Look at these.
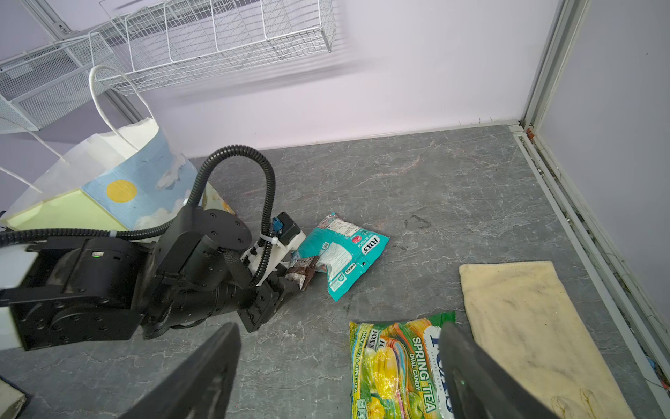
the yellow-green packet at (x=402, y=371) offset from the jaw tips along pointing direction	109 mm
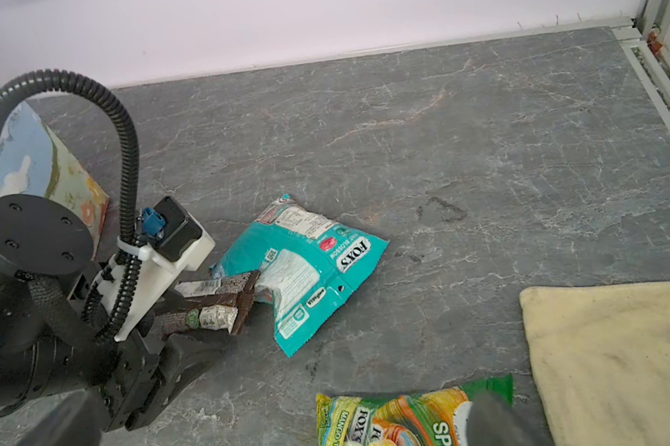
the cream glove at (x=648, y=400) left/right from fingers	Right by 265 mm
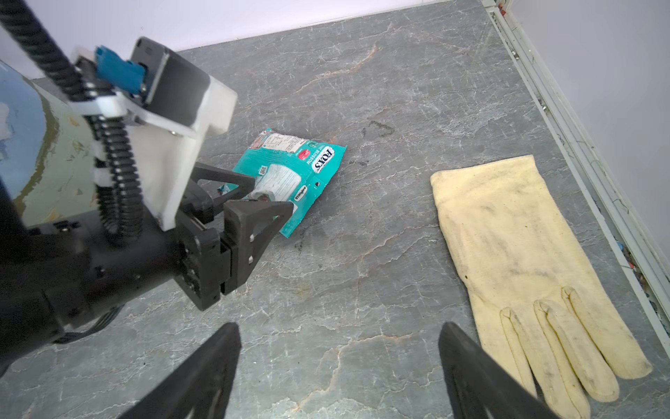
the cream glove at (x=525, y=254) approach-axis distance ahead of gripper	141 mm
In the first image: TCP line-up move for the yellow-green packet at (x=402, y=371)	Right by 81 mm and down by 218 mm
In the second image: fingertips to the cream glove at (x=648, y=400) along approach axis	143 mm
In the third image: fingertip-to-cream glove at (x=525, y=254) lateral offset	Right by 206 mm
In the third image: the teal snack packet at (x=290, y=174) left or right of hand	Left
